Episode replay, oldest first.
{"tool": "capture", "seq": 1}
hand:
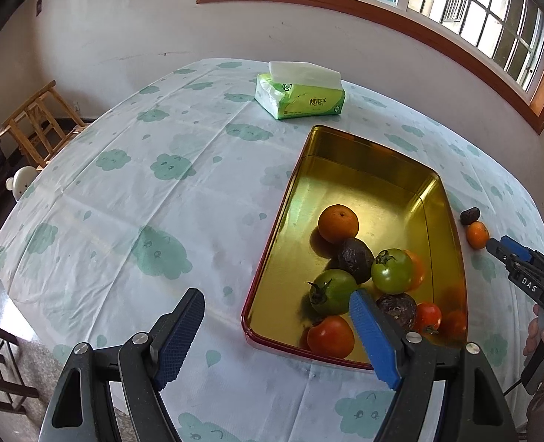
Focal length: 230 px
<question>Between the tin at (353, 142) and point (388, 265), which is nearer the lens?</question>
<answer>Point (388, 265).</answer>
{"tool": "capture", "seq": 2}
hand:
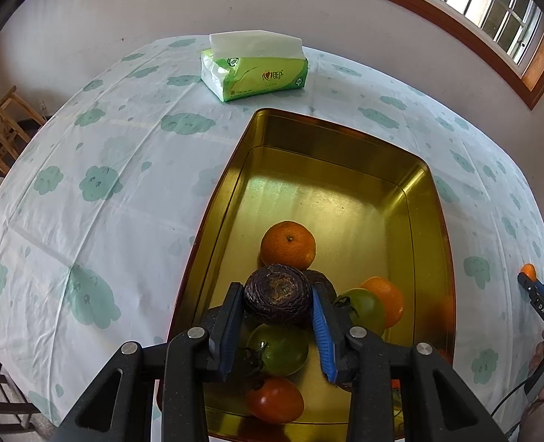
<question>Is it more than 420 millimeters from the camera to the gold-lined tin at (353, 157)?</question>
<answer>No.</answer>
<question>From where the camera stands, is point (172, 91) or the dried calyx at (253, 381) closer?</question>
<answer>The dried calyx at (253, 381).</answer>
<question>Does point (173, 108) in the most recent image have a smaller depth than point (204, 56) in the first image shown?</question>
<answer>Yes.</answer>
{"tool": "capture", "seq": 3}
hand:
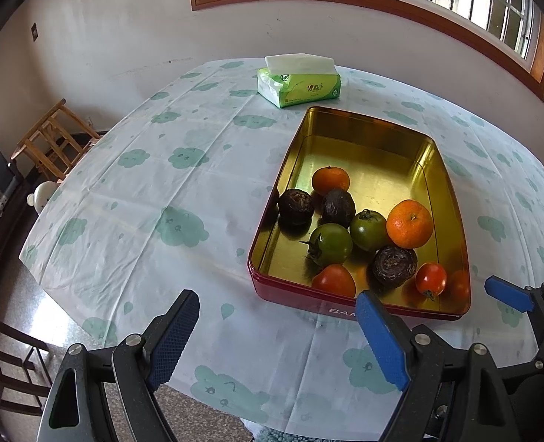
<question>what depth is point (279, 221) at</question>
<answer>222 millimeters.</answer>
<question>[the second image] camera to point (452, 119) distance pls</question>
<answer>401 millimeters.</answer>
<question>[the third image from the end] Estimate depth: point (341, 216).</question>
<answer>195 millimeters.</answer>
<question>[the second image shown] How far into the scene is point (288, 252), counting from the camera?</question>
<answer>145 millimeters.</answer>
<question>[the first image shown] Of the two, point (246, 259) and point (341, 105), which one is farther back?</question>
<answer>Point (341, 105).</answer>
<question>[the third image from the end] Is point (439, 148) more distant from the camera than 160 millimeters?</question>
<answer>Yes.</answer>
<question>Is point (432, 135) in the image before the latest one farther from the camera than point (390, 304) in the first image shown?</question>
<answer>Yes.</answer>
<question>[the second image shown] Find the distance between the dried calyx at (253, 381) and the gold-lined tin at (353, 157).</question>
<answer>212 millimeters.</answer>
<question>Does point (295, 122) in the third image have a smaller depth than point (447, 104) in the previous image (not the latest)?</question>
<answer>Yes.</answer>
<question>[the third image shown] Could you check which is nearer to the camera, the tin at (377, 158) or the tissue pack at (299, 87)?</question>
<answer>The tin.</answer>
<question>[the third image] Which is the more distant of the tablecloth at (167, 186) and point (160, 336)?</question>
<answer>The tablecloth at (167, 186).</answer>
